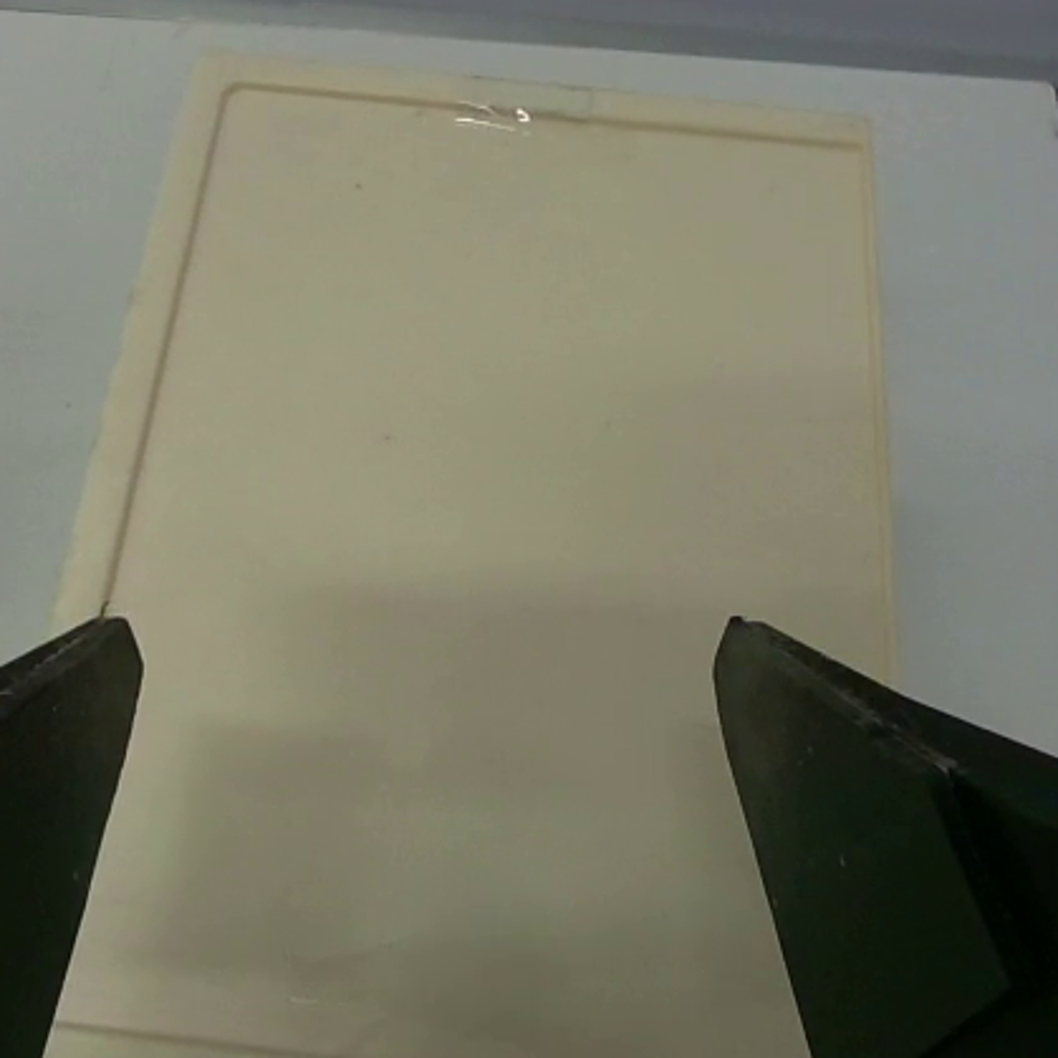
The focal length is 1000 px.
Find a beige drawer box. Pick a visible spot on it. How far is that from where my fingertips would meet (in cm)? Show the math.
Where the fingertips would meet: pixel (420, 641), depth ≈ 14.9 cm
Beige drawer box: pixel (425, 632), depth ≈ 19.5 cm
Ahead = object depth - fingertip depth = 19.5 - 14.9 = 4.6 cm
Right of the fingertips ≈ 0.1 cm
Down from the fingertips ≈ 0.5 cm
Total distance = √(ahead² + right² + down²) = √(4.6² + 0.1² + 0.5²) = 4.6 cm
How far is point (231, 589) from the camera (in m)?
0.198
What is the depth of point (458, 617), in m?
0.196
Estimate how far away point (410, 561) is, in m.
0.200
